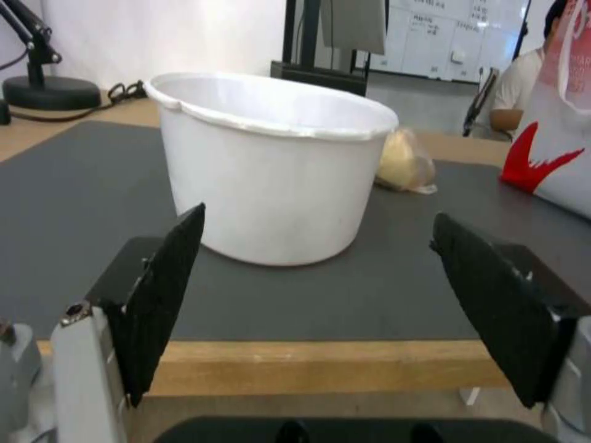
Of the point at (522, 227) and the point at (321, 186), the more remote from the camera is the point at (522, 227).
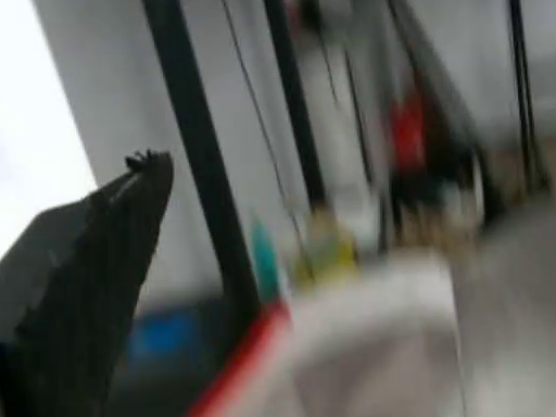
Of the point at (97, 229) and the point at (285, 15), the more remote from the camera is the point at (285, 15).
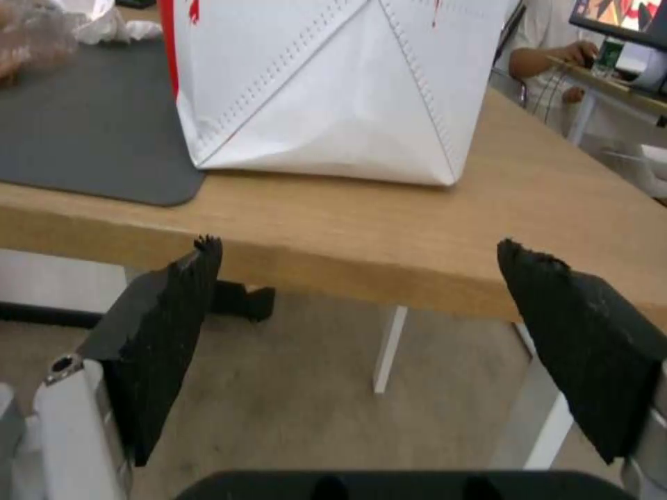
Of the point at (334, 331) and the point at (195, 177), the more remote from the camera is the point at (334, 331).
